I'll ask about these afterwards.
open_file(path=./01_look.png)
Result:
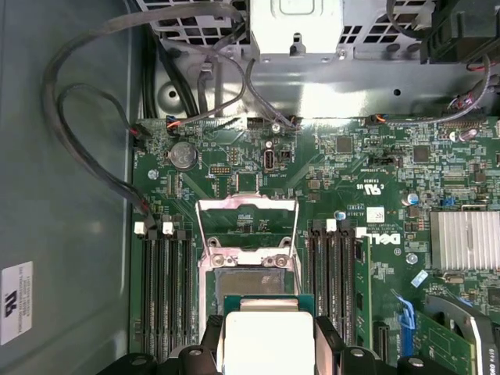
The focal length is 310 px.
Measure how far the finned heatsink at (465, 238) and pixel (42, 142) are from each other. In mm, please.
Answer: 267
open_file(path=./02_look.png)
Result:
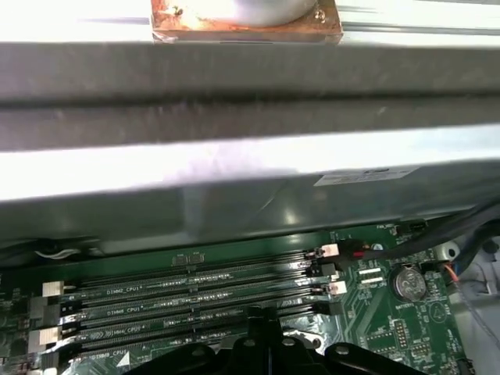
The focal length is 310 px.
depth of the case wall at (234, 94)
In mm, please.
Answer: 38
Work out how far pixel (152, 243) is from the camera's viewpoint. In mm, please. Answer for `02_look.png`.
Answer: 169
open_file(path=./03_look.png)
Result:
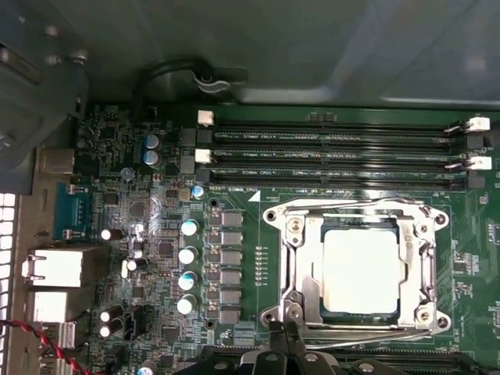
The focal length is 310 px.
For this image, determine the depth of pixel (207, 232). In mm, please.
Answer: 171
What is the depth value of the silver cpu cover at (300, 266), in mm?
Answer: 164
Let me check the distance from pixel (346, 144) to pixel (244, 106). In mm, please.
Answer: 62
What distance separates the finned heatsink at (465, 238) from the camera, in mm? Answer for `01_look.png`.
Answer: 218
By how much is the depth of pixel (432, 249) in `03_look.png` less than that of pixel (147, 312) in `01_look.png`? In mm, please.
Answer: 64
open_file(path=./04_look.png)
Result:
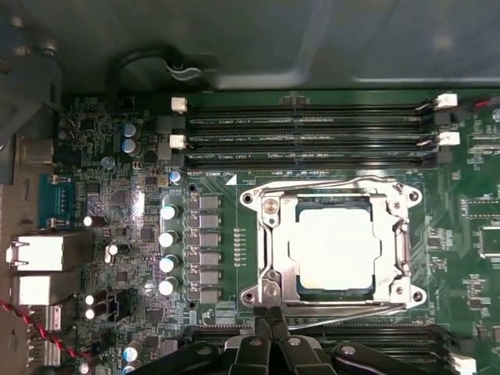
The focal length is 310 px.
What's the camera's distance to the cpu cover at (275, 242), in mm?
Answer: 169
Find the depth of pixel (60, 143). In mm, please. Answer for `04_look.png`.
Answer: 164
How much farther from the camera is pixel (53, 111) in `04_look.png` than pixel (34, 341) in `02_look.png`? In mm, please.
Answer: 36
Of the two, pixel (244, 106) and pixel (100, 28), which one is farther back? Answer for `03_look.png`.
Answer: pixel (244, 106)
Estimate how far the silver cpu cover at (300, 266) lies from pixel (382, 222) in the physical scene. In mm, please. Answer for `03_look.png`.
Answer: 50
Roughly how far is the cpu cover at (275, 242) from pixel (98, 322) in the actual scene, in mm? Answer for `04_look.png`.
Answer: 109
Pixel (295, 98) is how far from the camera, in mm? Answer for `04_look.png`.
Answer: 179
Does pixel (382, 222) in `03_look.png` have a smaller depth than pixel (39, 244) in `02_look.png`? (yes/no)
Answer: No
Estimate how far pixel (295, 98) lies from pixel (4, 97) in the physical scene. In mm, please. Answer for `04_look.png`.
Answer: 137
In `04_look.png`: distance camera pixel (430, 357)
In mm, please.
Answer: 164
